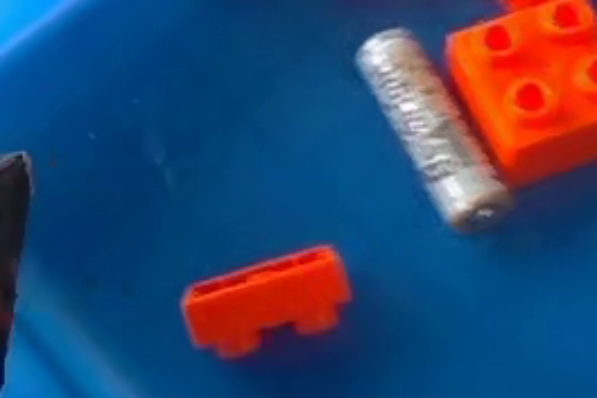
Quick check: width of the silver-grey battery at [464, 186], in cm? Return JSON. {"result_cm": 1.3}
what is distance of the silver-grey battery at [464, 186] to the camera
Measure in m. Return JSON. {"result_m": 0.175}
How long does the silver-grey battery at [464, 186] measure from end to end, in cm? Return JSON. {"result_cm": 4.8}
